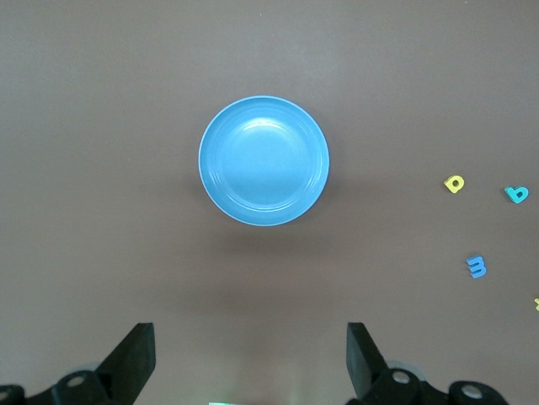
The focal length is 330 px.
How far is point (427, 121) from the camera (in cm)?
49.3
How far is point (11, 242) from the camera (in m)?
0.563
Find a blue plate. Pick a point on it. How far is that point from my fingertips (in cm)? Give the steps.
Where the fingertips would meet: at (251, 329), depth ≈ 16.4 cm
Blue plate: at (264, 155), depth ≈ 50.7 cm
Forward = object depth − fingertip depth = 50.7 − 16.4 = 34.3 cm
Right of the fingertips ≈ -0.1 cm
Down from the fingertips ≈ -14.0 cm
Distance = √(forward² + right² + down²) = √(34.3² + (-0.1)² + (-14.0)²) = 37.0 cm
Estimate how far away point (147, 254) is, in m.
0.562
